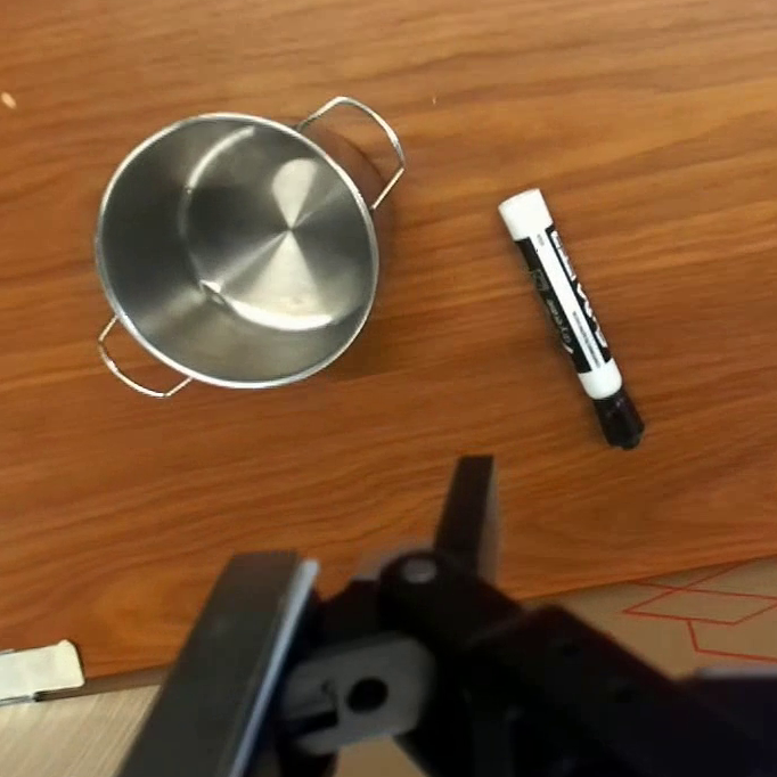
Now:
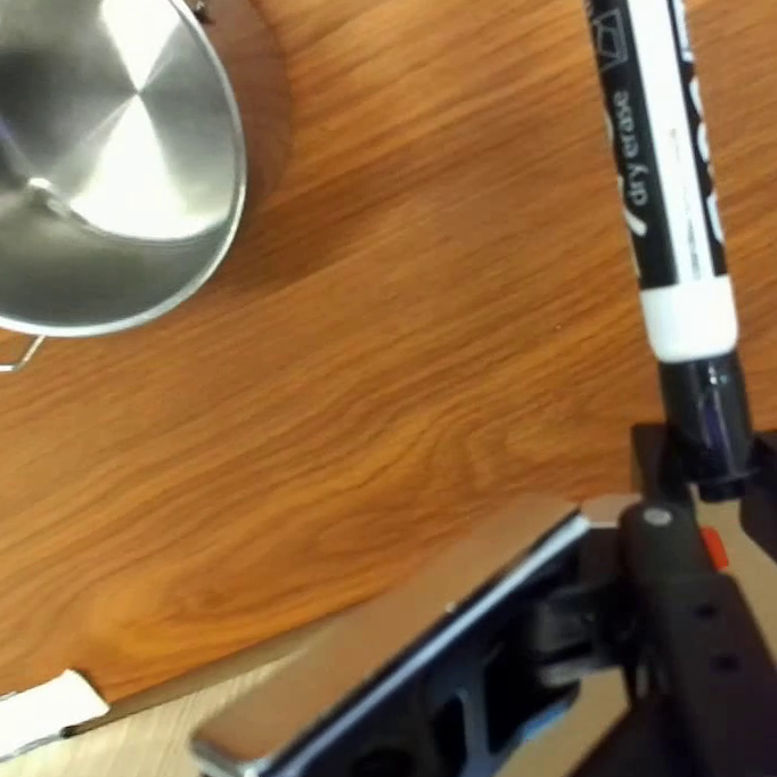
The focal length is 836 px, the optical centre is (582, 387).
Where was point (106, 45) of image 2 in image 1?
[276, 195]
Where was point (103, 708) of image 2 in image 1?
[79, 681]
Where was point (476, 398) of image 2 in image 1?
hidden
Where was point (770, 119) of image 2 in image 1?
[710, 346]
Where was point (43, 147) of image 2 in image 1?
[213, 249]
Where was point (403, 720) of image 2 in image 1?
on the gripper
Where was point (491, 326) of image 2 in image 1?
[484, 442]
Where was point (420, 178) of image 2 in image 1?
[463, 329]
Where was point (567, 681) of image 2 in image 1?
on the gripper
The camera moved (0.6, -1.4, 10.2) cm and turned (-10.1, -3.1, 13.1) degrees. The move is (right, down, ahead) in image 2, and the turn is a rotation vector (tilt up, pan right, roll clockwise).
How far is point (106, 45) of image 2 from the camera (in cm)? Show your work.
Match in image 1: (276, 195)
Lens distortion: small
Without the rotation = (276, 195) rotated by (10.1, 3.1, -13.1) degrees = (259, 112)
Disparity in x = 259 - 106 = 153 px
Pixels from centre = 259 - 582 = -323 px
Depth = (focal length × move right - pixels from centre × move ahead) / disparity = (836 × 0.6 - (-323) × 10.2) / 153 = (501.6 - (-3294.6)) / 153 = 3796.2 / 153 = 24.8 cm
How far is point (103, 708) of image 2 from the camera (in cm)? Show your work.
Match in image 1: (79, 681)
Lens distortion: small
Without the rotation = (79, 681) rotated by (10.1, 3.1, -13.1) degrees = (220, 610)
Disparity in x = 220 - 103 = 117 px
Pixels from centre = 220 - 582 = -362 px
Depth = (focal length × move right - pixels from centre × move ahead) / disparity = (836 × 0.6 - (-362) × 10.2) / 117 = (501.6 - (-3692.4)) / 117 = 4194 / 117 = 35.8 cm
